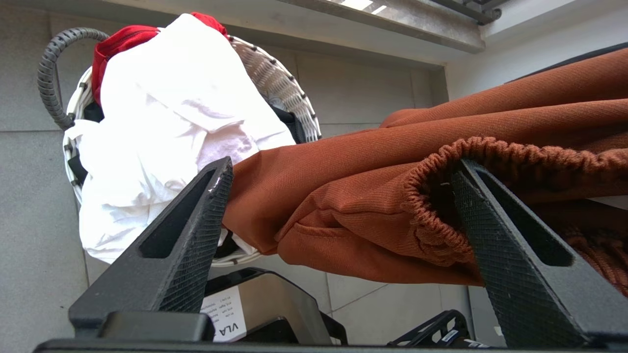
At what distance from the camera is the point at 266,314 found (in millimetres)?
632

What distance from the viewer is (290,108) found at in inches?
25.44

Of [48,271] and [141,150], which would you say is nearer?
[141,150]

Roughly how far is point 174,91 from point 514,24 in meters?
1.26

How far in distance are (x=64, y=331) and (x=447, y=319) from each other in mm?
768

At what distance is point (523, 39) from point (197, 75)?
4.222ft

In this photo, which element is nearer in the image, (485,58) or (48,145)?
(48,145)

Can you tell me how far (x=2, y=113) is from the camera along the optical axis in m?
0.61

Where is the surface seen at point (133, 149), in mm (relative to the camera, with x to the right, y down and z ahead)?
(-225, -39, 393)

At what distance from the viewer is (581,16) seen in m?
1.05

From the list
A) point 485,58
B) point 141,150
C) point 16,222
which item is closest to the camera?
point 141,150

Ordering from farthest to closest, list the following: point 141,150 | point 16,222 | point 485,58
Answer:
point 485,58, point 16,222, point 141,150

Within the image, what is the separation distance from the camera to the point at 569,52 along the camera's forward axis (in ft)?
3.59

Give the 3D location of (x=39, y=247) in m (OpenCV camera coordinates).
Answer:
(-0.548, 0.135, 0.629)

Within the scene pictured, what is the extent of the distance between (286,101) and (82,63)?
0.47 metres

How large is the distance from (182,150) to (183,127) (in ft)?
0.10

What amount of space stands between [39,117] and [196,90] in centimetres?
47.7

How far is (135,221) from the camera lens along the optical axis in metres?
0.42

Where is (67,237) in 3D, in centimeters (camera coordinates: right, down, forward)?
(-51.4, 11.8, 65.6)

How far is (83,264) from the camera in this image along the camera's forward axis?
66.7 cm

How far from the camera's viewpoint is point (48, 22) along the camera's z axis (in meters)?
0.66

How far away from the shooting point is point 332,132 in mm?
1130

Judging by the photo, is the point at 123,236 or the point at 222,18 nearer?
the point at 123,236
